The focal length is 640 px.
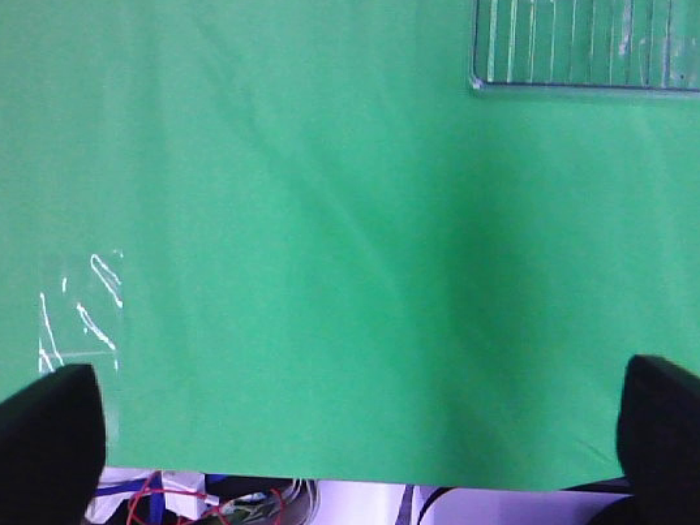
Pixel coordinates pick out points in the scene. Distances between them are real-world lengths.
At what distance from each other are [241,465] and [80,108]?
0.230 m

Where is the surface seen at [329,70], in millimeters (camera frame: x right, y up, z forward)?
(-12, 113, 374)

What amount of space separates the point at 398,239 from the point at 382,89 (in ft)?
0.290

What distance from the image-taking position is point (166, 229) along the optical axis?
0.381 m

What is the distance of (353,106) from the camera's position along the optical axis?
37.4 centimetres

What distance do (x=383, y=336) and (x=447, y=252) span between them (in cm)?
6.2

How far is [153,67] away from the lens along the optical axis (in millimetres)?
378

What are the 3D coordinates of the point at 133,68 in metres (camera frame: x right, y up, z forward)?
(-0.127, 0.114, 0.379)

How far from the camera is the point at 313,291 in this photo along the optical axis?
378mm

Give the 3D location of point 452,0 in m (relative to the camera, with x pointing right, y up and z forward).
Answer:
(0.060, 0.153, 0.369)

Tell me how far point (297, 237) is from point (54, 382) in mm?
272

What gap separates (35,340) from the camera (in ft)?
1.268

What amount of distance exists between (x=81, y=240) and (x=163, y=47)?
0.405 feet

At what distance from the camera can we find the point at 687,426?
0.100 metres

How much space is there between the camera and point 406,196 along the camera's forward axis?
374 mm

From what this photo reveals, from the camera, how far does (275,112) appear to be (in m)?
0.376

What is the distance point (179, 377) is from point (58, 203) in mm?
125

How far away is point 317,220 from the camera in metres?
0.377
